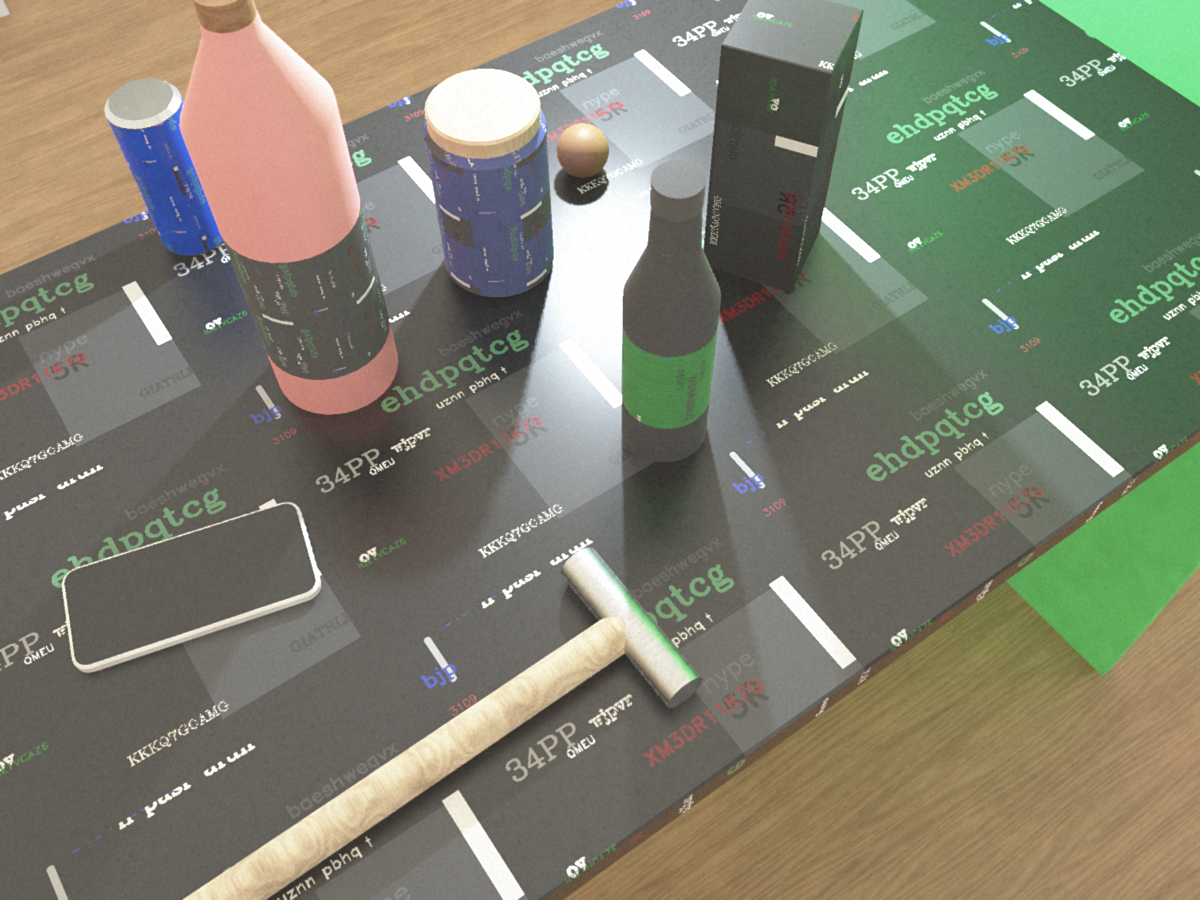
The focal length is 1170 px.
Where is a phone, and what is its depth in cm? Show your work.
Location: (188, 586)
Opposite edges: (67, 625), (311, 548)
Apparent size = sqrt((311 - 67)**2 + (625 - 548)**2) = 256 px
Real size ~ 15.6 cm
Distance from the camera = focal length * real size / apparent size = 1170 * 15.6 / 256 = 71.3 cm
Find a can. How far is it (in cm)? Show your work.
Location: (163, 164)
Opposite edges: (132, 81), (208, 251)
Apparent size = sqrt((208 - 132)**2 + (251 - 81)**2) = 186 px
Real size ~ 13.7 cm
Distance from the camera = focal length * real size / apparent size = 1170 * 13.7 / 186 = 86.2 cm
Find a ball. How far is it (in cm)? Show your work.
Location: (582, 150)
Opposite edges: (583, 124), (583, 177)
Apparent size = 177 - 124 = 53 px
Real size ~ 4.1 cm
Distance from the camera = focal length * real size / apparent size = 1170 * 4.1 / 53 = 90.5 cm
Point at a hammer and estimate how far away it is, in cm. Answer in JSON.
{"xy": [473, 731], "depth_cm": 67.3}
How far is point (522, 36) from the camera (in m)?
2.309
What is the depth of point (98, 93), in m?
2.225
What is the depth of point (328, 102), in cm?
66.1
